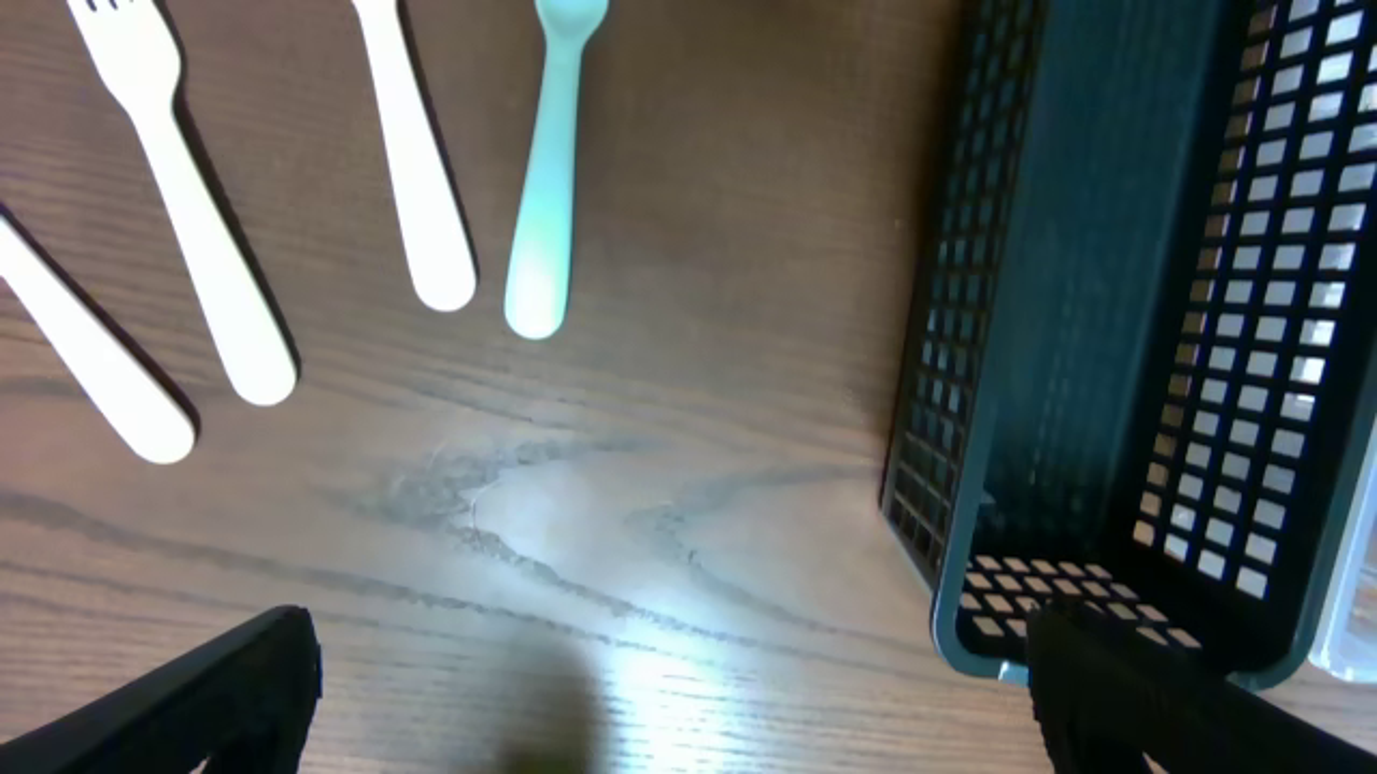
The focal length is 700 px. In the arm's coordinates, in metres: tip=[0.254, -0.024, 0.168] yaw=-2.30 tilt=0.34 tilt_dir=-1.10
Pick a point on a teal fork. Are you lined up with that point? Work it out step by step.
Teal fork: at (547, 175)
Where the gripper would land: (633, 410)
Error right in the picture ≈ -0.030 m
Error up in the picture ≈ 0.088 m
Picture right, in the arm's axes = (cos(yaw), sin(yaw)) = (cos(-2.30), sin(-2.30)) = (-0.666, -0.746)
Picture up, in the arm's axes = (-sin(yaw), cos(yaw)) = (0.746, -0.666)
Move = error right × picture right + error up × picture up = -0.030 × (-0.666, -0.746) + 0.088 × (0.746, -0.666) = (0.086, -0.036) m
Goal = tip + move = (0.254, -0.024) + (0.086, -0.036) = (0.340, -0.060) m
Length of the move = √(0.086² + (-0.036)²) = 0.093 m
Lined up (within 0.02 m)? 0.093 ≥ 0.02, so no
